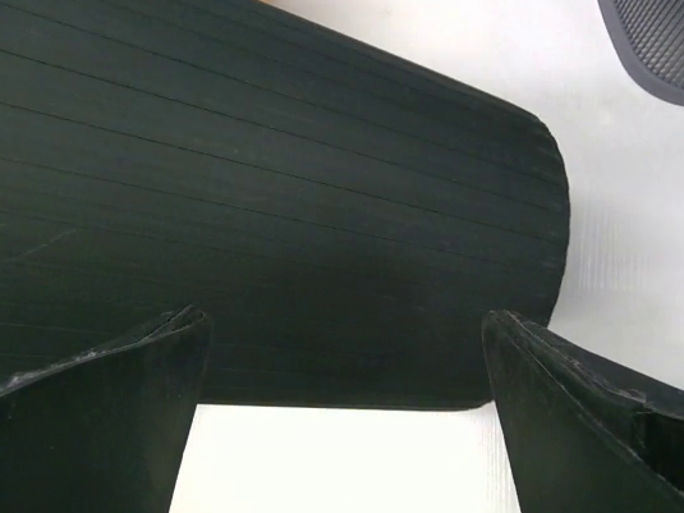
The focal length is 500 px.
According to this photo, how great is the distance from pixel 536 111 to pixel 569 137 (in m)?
0.04

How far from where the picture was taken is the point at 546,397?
102 millimetres

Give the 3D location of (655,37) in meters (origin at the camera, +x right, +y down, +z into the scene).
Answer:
(0.269, -0.187, 0.417)

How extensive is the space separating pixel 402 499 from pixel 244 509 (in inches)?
6.18

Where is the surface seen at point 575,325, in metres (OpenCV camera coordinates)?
(0.211, 0.062, 0.447)

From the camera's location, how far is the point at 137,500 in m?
0.10

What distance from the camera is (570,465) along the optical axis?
9.0cm

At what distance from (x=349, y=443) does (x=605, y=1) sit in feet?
1.60

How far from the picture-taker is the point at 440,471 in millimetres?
459

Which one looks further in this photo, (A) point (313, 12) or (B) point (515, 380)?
(A) point (313, 12)

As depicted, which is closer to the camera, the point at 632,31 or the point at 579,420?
the point at 579,420

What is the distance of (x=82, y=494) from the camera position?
82 mm

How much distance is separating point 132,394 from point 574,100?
48.8 centimetres

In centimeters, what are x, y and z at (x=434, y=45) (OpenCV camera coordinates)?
(9.5, -21.6, 50.8)

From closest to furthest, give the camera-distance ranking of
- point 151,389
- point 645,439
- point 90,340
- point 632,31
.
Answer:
point 645,439 < point 151,389 < point 90,340 < point 632,31

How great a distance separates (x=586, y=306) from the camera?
0.45 m

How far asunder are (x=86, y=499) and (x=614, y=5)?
548mm

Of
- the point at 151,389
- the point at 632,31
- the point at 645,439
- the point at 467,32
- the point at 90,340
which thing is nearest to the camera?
the point at 645,439

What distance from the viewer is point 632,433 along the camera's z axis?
0.07m

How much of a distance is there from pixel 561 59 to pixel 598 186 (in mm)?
130

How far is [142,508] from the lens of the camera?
105mm

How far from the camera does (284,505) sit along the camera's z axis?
488 mm
